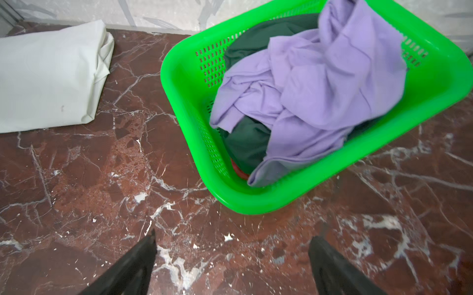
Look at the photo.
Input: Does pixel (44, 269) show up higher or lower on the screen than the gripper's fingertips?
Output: Lower
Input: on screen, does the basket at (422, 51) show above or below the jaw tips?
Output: Above
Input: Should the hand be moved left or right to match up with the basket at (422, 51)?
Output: Right
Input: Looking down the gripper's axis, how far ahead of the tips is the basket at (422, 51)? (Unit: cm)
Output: 21.2 cm
